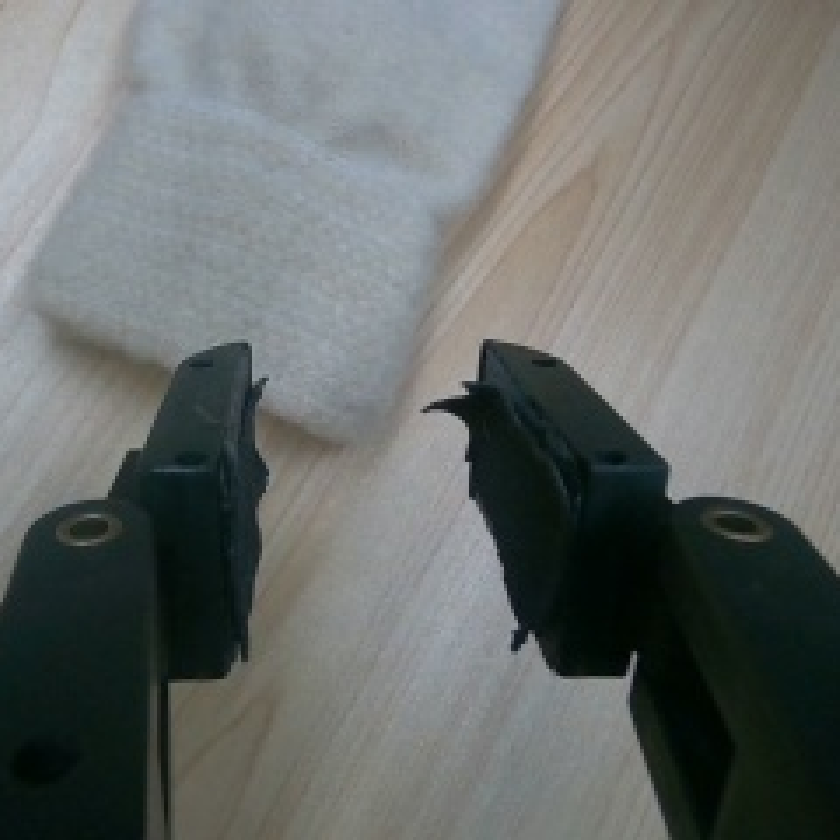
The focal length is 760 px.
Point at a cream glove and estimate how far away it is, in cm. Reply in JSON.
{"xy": [295, 152], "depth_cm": 17.1}
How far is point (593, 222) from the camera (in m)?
0.180
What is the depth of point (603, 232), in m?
0.180
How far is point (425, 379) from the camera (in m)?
0.161
